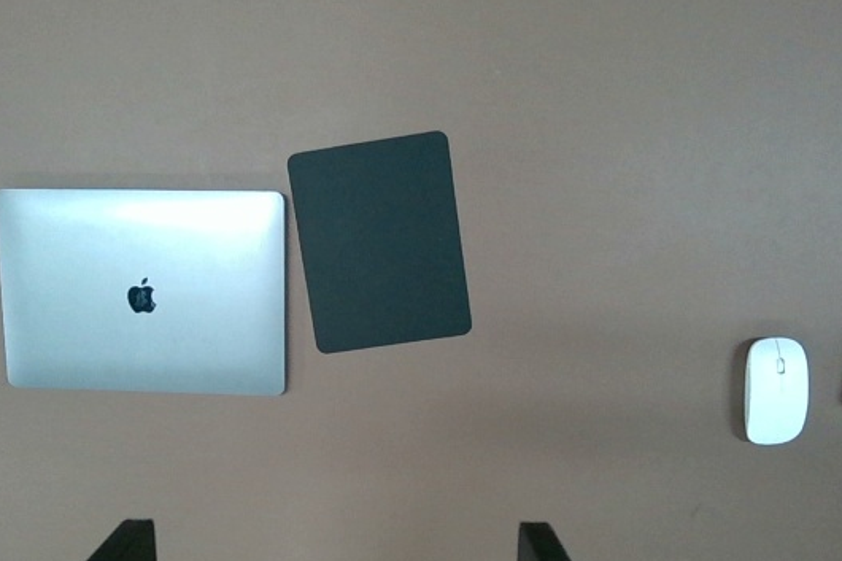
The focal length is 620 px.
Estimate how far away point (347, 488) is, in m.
0.671
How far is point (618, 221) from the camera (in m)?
0.623
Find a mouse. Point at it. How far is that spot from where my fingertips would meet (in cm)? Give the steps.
Where the fingertips would meet: pixel (336, 554), depth ≈ 16.4 cm
Mouse: pixel (777, 361), depth ≈ 61.5 cm
Forward = object depth − fingertip depth = 61.5 − 16.4 = 45.1 cm
Right of the fingertips ≈ 41.6 cm
Down from the fingertips ≈ -2.2 cm
Total distance = √(forward² + right² + down²) = √(45.1² + 41.6² + (-2.2)²) = 61.4 cm
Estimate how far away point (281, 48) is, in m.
0.610
